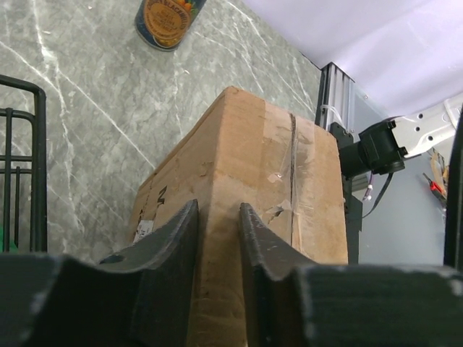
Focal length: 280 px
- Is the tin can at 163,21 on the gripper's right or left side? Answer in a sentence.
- Measured against the claw, the tin can at 163,21 lies left.
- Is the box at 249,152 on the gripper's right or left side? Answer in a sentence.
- Measured against the claw, the box at 249,152 lies right.
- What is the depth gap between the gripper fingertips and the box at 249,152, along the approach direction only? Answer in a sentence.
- In the pointing direction, the distance still to close between the jaws and the box at 249,152 is 33 mm.
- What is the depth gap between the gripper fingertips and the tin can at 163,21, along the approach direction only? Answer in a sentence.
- Only counting the approach direction, the tin can at 163,21 is forward of the fingertip plane by 319 mm.
